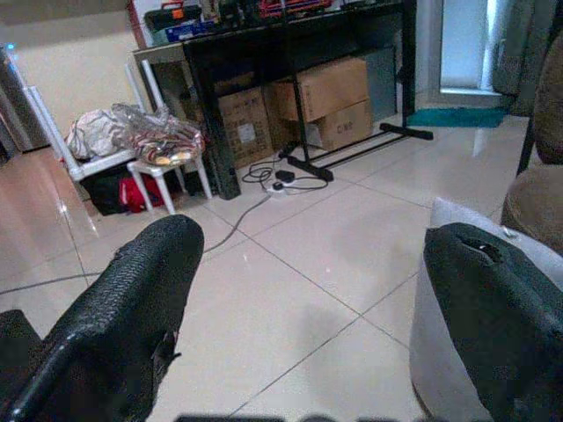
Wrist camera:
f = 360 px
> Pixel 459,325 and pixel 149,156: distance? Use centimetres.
approx. 148.4cm
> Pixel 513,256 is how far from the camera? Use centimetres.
approx. 7.5cm
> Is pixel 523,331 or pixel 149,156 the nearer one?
pixel 523,331
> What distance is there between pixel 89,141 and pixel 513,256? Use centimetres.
approx. 183.6cm
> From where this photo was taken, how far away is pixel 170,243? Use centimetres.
approx. 8.1cm
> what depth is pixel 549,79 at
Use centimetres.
approx. 64.4cm
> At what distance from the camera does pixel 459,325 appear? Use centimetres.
approx. 8.3cm
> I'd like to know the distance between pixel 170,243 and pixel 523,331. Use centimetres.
approx. 7.3cm
